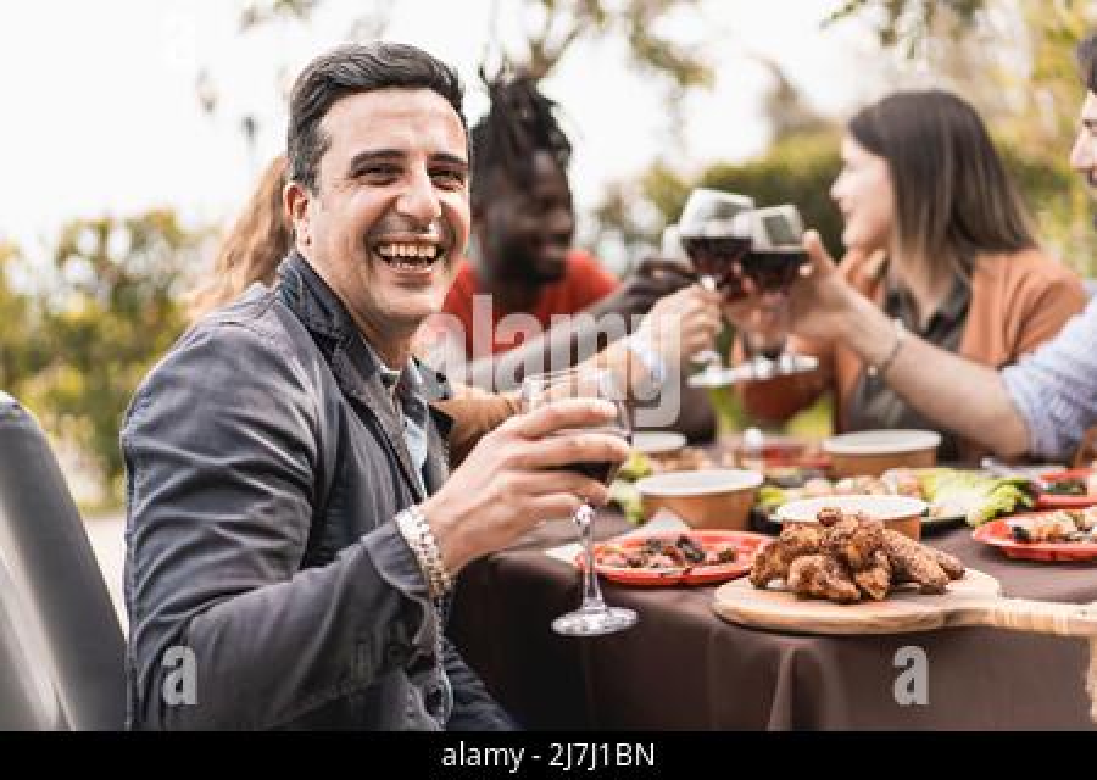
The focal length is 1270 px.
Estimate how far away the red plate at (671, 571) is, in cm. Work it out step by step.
Endpoints: (594, 548), (767, 542)
Real size ≈ 29.0 cm
Size in pixels = √((767 − 594)² + (548 − 542)²) = 173 px
Depth = focal length × real size / size in pixels = 1270 × 29.0 / 173 = 212.9 cm
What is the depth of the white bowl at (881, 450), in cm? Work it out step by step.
Endpoints: (821, 452), (941, 444)
Real size ≈ 28.7 cm
Size in pixels = √((941 − 821)² + (452 − 444)²) = 120 px
Depth = focal length × real size / size in pixels = 1270 × 28.7 / 120 = 303.7 cm
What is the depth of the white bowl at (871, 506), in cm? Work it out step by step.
Endpoints: (780, 506), (922, 523)
Real size ≈ 25.2 cm
Size in pixels = √((922 − 780)² + (523 − 506)²) = 143 px
Depth = focal length × real size / size in pixels = 1270 × 25.2 / 143 = 223.8 cm
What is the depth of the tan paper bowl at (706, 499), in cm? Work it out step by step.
Endpoints: (635, 485), (761, 484)
Real size ≈ 25.4 cm
Size in pixels = √((761 − 635)² + (485 − 484)²) = 126 px
Depth = focal length × real size / size in pixels = 1270 × 25.4 / 126 = 256.0 cm
